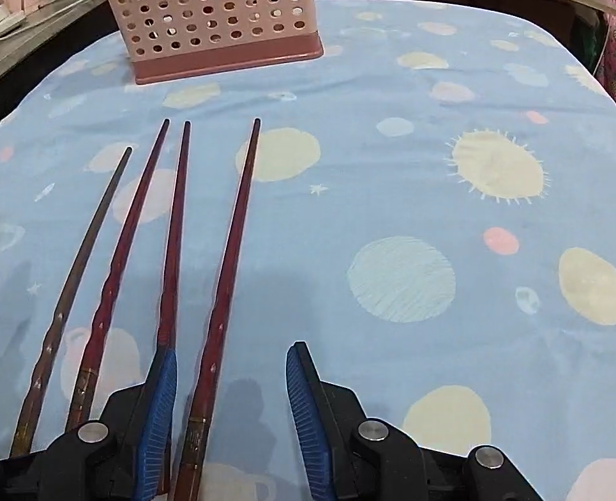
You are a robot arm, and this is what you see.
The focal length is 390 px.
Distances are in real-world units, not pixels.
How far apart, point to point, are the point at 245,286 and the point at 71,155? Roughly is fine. 20 centimeters.
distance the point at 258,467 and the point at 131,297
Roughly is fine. 10 centimeters.
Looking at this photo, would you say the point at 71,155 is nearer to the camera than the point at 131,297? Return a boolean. False
